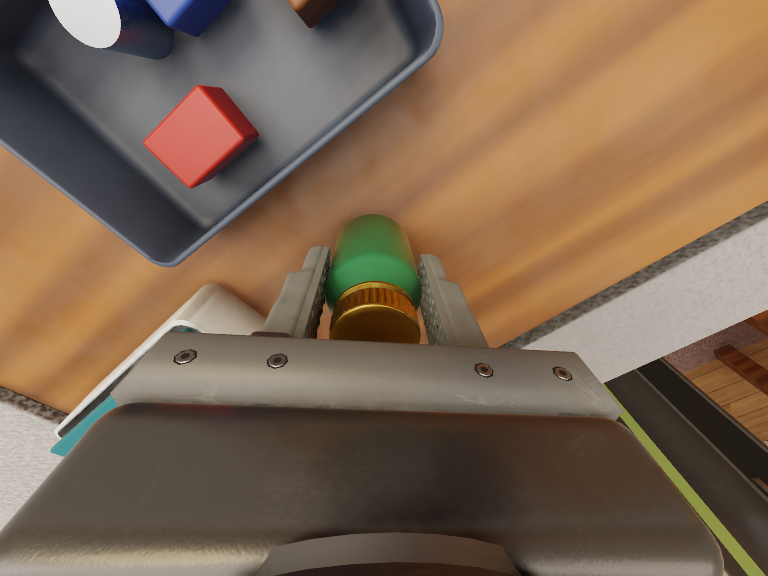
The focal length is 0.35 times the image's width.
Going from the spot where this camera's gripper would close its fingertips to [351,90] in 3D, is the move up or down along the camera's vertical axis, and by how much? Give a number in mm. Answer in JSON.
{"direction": "up", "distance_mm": 86}

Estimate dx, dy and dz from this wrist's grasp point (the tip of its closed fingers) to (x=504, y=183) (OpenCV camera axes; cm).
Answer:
(7.8, -5.1, 1.4)

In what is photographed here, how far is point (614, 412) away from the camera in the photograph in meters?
0.067

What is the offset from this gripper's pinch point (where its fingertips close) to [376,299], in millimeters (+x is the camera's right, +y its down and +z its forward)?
(3, 17, -52)

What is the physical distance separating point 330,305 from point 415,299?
0.041 meters

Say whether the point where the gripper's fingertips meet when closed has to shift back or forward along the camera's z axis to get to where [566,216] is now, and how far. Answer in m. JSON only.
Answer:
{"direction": "forward", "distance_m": 0.027}

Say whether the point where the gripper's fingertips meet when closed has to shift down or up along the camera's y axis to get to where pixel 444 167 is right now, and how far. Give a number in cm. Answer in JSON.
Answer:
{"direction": "up", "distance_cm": 5.8}

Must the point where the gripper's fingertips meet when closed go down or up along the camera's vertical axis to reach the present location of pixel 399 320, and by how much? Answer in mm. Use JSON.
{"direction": "down", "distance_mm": 25}

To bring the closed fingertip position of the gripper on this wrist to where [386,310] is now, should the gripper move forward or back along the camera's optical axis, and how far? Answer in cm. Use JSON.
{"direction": "back", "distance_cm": 5.3}

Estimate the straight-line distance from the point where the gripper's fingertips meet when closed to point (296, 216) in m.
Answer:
0.062

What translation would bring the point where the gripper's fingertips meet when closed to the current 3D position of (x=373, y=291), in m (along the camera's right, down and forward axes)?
(0.001, 0.014, -0.048)

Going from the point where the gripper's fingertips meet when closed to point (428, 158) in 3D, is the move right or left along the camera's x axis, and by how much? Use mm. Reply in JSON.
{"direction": "right", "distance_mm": 31}

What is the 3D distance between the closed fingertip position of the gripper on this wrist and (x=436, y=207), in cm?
5.7

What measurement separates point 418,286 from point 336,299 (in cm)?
3.9

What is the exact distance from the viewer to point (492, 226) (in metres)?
0.191

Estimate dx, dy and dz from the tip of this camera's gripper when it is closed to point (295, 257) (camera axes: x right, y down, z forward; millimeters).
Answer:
(-54, -8, 34)

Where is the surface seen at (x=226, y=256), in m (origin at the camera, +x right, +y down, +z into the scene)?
(-0.104, -0.021, 0.194)

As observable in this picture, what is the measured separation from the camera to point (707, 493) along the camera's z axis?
0.404 metres

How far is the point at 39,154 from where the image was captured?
0.394ft

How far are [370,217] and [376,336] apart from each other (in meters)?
0.084
